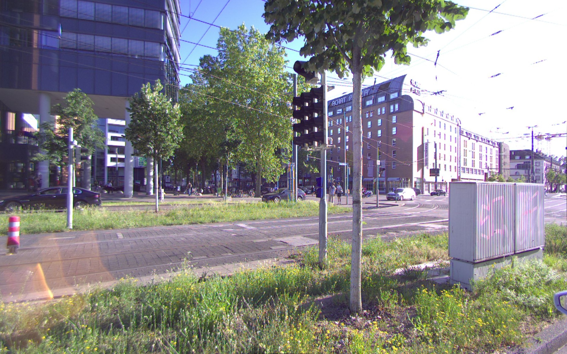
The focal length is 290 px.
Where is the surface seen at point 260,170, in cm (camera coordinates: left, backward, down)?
(339, -3827, -103)

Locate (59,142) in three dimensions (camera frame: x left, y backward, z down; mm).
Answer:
(16152, -20735, -2554)

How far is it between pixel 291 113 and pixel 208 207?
11.8m

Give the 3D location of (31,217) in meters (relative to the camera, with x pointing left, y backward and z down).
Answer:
(9.00, -10.29, 1.32)

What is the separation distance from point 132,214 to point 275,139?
22.4 meters

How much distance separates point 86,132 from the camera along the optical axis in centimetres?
2164

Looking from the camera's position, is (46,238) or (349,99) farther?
(46,238)

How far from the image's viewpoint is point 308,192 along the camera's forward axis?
5151 centimetres

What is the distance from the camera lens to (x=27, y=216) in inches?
445

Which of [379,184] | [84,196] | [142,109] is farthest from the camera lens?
[379,184]

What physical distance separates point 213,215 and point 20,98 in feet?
103

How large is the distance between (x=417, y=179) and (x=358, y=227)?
6739 cm

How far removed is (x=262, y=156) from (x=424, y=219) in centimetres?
2479

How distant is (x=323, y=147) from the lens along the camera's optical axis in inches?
229

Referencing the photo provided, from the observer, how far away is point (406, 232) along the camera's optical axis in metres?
10.1

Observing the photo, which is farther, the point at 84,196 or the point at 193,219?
the point at 84,196

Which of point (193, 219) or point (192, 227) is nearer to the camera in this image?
point (192, 227)

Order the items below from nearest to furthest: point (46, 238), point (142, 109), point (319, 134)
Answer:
1. point (319, 134)
2. point (46, 238)
3. point (142, 109)

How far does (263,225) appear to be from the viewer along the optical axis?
1135 cm

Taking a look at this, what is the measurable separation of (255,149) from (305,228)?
29.4 metres

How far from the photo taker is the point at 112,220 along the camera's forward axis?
10.8 m

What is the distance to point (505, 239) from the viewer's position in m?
4.43

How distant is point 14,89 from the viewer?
28.1m
